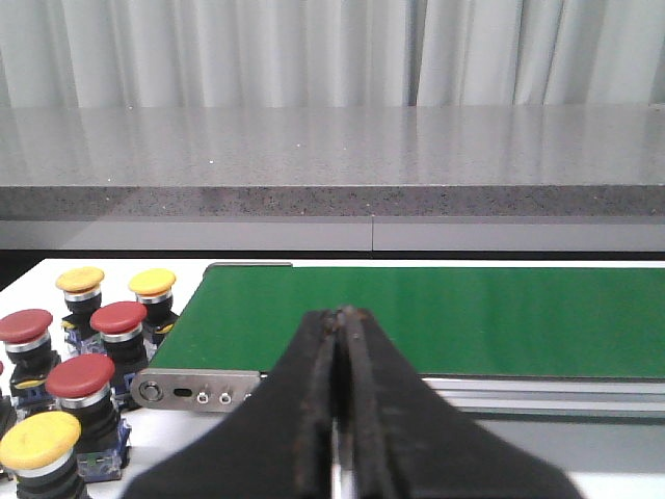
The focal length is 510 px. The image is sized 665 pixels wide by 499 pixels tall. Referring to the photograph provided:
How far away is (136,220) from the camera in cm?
62.9

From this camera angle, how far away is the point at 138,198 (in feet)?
2.001

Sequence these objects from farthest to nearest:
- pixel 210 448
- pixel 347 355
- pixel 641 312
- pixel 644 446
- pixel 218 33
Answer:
1. pixel 218 33
2. pixel 641 312
3. pixel 644 446
4. pixel 347 355
5. pixel 210 448

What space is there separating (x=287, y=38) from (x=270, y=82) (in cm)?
9.6

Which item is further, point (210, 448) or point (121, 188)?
point (121, 188)

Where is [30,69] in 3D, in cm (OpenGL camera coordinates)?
(-66.8, 34.7, -113.3)

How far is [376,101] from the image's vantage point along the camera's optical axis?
1138mm

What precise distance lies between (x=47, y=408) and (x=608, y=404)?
1.257ft

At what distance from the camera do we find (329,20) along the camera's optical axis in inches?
41.40

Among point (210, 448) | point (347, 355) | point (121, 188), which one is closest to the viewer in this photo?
point (210, 448)

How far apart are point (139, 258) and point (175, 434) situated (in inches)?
13.20

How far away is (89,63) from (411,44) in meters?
0.701

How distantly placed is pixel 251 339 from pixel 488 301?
0.182 metres

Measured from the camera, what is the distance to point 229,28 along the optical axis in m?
1.101

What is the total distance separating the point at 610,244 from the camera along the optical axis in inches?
24.15

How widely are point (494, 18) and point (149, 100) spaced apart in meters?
0.757

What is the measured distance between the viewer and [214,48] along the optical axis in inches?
43.19

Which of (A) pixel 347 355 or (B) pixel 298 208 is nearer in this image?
(A) pixel 347 355

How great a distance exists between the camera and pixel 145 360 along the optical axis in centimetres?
39.2

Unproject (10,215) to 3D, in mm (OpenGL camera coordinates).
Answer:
(-396, 13, -631)

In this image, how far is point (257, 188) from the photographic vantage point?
59.7cm

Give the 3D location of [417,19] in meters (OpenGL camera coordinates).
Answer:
(0.175, 0.433, -1.073)

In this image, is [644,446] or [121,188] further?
[121,188]
